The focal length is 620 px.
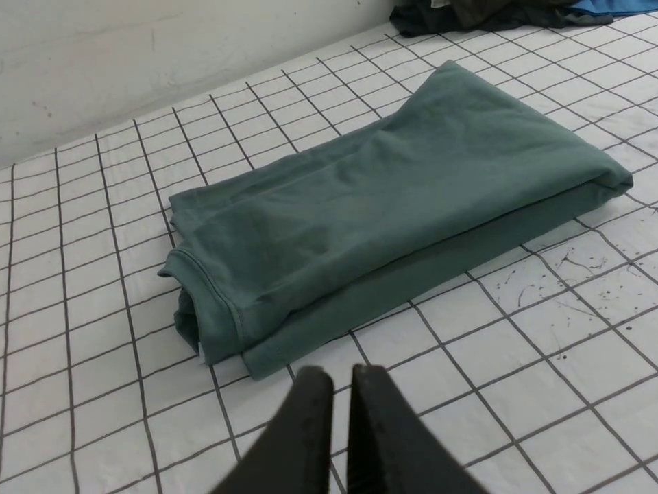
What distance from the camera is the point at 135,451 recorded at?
1.270ft

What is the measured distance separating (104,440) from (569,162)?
0.369 meters

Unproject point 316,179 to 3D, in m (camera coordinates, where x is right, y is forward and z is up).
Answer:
(-0.011, 0.530, 0.058)

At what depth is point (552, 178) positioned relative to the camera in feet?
1.432

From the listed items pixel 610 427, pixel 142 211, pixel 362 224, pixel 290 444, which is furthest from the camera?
pixel 142 211

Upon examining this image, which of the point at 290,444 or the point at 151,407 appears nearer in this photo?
the point at 290,444

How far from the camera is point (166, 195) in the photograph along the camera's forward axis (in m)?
0.609

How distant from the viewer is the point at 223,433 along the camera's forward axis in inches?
15.16

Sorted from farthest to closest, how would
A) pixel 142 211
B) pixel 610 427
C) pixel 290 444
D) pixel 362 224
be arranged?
pixel 142 211 → pixel 362 224 → pixel 610 427 → pixel 290 444

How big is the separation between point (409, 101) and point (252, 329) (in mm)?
284

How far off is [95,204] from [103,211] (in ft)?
0.058

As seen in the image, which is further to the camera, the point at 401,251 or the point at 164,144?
the point at 164,144

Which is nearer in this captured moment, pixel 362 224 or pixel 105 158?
pixel 362 224

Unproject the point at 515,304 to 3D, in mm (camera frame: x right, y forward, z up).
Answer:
(127, 421, -39)

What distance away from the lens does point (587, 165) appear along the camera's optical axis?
1.448ft

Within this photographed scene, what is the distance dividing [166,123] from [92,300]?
294mm

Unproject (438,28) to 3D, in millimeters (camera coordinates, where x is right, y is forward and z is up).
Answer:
(137, 781, 273)

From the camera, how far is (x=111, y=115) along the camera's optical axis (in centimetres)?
76.5

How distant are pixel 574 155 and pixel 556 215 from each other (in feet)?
0.147

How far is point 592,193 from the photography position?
455 millimetres

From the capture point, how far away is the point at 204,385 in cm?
41.8

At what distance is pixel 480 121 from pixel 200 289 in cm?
27.5

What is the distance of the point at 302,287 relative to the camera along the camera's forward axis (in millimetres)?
415
